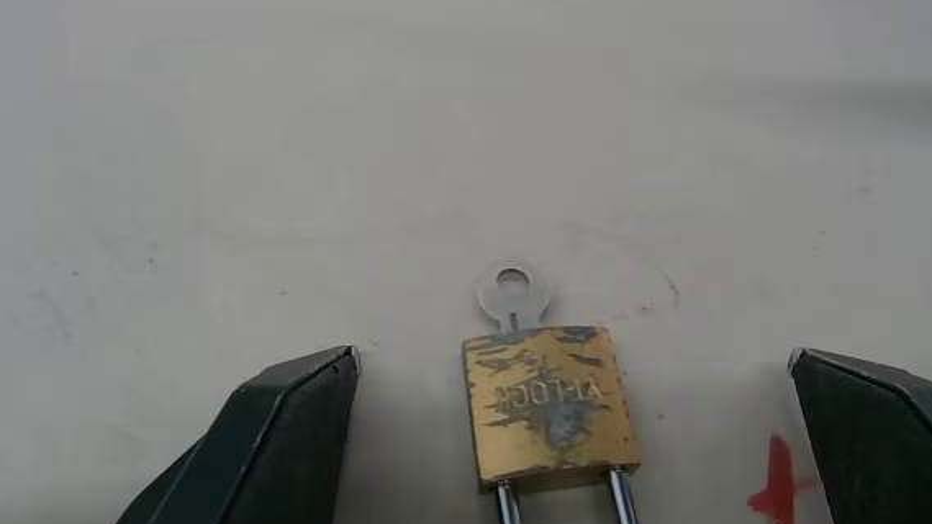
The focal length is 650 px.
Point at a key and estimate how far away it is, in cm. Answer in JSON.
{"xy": [510, 295], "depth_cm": 11.4}
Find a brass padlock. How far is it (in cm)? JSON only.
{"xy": [547, 411], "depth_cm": 9.4}
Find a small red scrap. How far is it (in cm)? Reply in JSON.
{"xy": [780, 492], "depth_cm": 10.1}
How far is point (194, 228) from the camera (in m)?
0.119
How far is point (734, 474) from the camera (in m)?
0.102
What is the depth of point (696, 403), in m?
0.108
